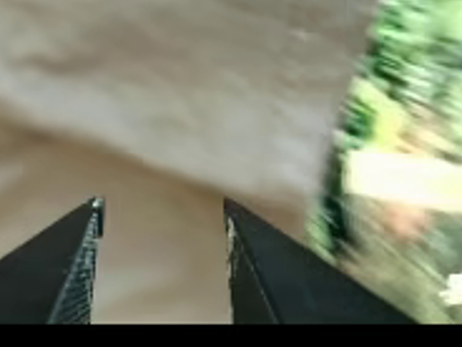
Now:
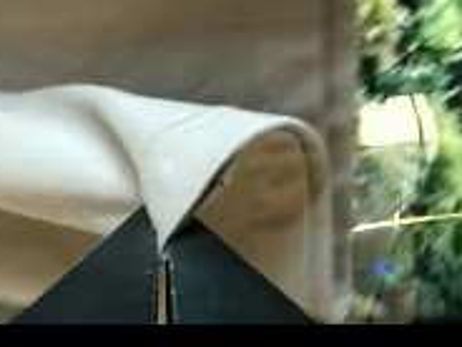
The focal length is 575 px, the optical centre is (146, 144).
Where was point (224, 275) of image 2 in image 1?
on the gripper
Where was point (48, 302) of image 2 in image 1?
on the gripper
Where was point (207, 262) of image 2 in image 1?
on the gripper
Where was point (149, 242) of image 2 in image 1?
on the gripper
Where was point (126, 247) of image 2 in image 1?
on the gripper
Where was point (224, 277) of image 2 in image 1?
on the gripper
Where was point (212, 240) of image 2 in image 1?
on the gripper
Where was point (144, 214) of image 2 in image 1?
on the gripper
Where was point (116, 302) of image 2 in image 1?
on the gripper
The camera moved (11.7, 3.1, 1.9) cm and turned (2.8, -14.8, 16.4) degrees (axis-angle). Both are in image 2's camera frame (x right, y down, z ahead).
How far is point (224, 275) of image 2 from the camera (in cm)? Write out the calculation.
Same point in image 1: it moves with the camera, so can't triangulate
Estimated depth: about 11.6 cm
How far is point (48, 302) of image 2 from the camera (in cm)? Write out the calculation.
Same point in image 1: it moves with the camera, so can't triangulate
Estimated depth: about 10.5 cm
